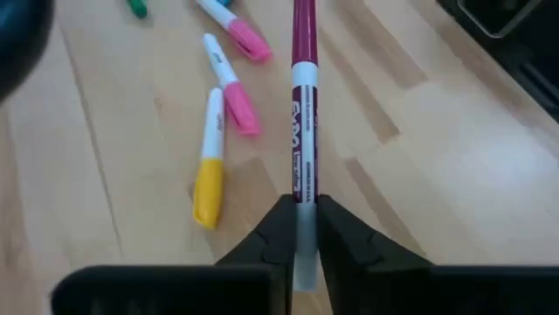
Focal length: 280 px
* **nearest pick (the maroon-capped marker, the orange highlighter):** the maroon-capped marker
* **width across the orange highlighter:** 0.5 in
